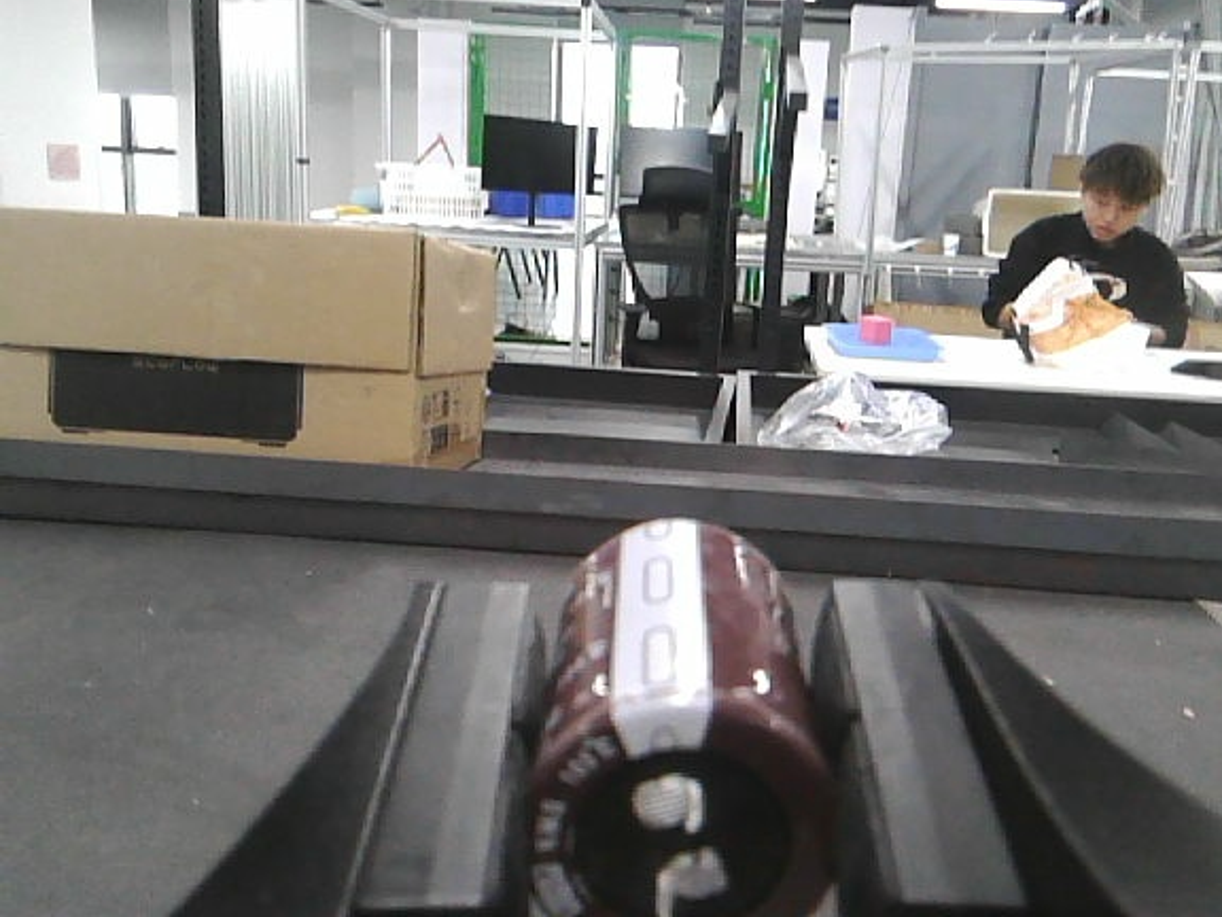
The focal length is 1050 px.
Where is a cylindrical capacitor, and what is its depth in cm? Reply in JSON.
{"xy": [682, 773], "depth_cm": 9.0}
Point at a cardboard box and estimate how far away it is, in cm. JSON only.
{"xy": [153, 332], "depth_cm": 96.1}
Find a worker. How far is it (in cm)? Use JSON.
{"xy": [1100, 236], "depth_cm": 234.1}
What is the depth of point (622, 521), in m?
0.934
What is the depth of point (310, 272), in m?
0.948
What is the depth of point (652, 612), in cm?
10.2
